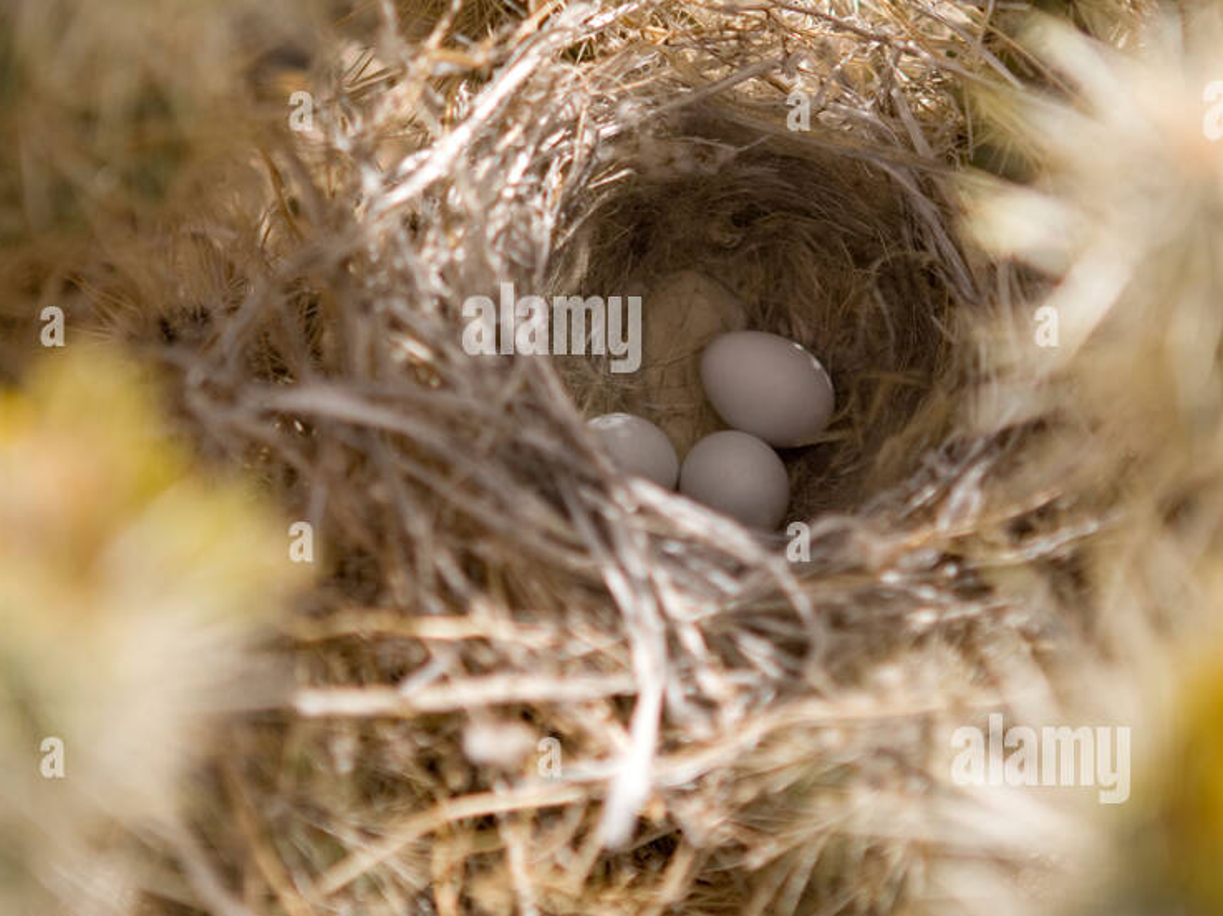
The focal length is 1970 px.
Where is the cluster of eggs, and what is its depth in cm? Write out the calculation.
Position in the image: (754, 433)
Endpoints: (647, 479), (826, 371)
Size in the image = sqrt((826 - 647)^2 + (479 - 371)^2) = 209 px
Actual size: about 3.4 cm
Depth = focal length * actual size / size in the image = 1970 * 3.4 / 209 = 32.0 cm
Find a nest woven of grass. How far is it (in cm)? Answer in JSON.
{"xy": [565, 583], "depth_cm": 26.3}
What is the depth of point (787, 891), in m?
0.261
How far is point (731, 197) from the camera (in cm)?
34.2
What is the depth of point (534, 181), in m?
0.315
